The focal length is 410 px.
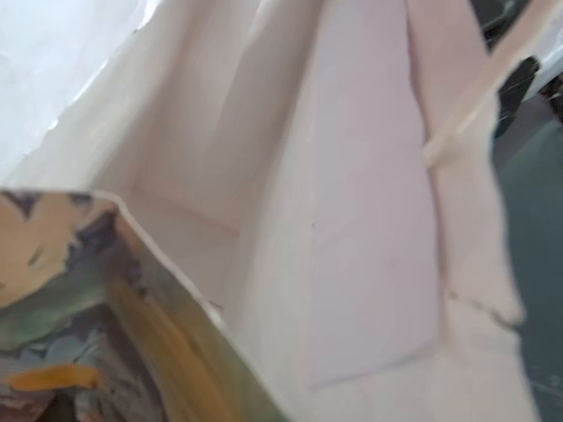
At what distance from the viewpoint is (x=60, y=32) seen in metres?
0.116

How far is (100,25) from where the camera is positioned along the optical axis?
136 millimetres

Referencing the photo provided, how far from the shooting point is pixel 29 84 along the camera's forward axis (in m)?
0.113

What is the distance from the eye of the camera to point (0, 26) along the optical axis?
92 mm

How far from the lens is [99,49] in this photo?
143 mm

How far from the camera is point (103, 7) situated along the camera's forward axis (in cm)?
13.3

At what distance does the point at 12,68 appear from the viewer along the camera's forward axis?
103mm
